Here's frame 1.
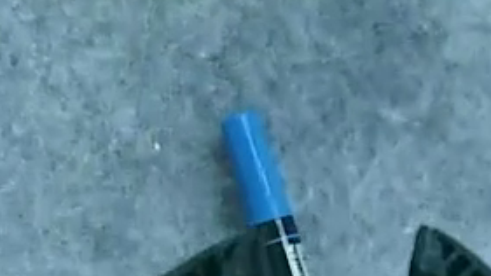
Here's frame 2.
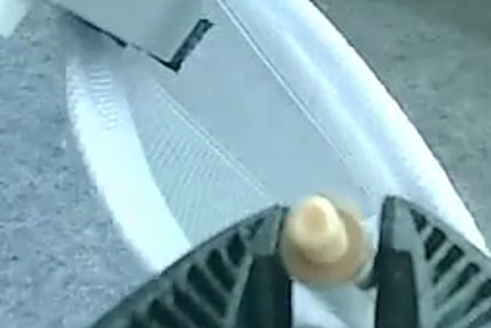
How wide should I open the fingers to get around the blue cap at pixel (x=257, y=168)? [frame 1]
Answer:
1.0 cm.
